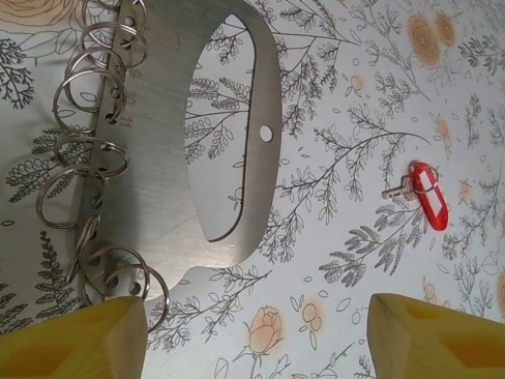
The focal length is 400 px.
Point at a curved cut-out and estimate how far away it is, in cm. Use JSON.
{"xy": [220, 87], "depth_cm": 17.7}
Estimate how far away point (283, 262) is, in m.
0.180
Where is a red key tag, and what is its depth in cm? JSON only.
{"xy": [423, 177], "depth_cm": 25.3}
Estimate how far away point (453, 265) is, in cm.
26.4
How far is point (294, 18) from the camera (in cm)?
21.4
